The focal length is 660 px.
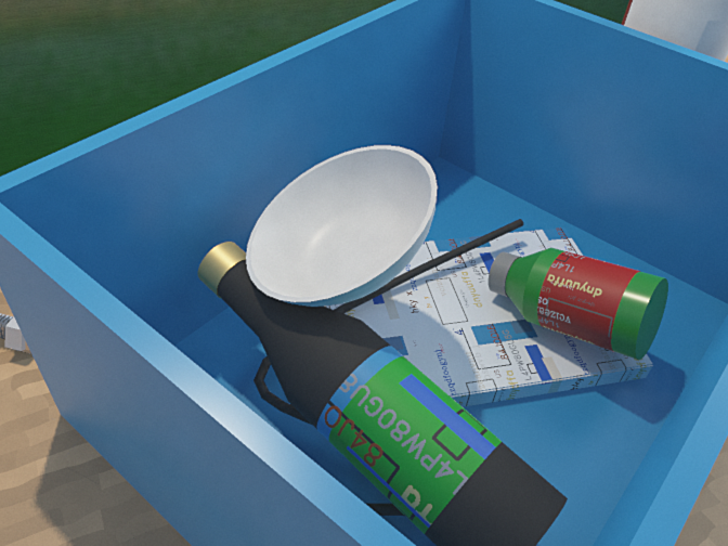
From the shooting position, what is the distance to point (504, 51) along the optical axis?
0.518 meters

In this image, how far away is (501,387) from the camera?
419mm

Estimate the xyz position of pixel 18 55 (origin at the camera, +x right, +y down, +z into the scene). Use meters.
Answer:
(-0.374, -0.236, 0.716)

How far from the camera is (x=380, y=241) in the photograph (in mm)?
382

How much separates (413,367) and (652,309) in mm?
164

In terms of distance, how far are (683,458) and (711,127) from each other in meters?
0.309

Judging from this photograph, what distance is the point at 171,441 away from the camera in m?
0.267

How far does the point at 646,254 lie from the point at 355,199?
26.6cm

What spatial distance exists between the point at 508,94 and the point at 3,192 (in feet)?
1.268

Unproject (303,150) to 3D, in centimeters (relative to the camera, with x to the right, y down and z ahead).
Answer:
(-4.1, -8.4, 44.9)

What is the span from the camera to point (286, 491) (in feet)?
0.680

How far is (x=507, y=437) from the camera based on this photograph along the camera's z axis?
16.14 inches

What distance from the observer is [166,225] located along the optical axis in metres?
0.381

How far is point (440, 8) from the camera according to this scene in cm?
49.4

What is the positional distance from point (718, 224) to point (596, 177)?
0.315 ft

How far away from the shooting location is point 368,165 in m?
0.400

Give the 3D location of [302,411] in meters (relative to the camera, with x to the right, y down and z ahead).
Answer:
(-0.032, 0.072, 0.344)
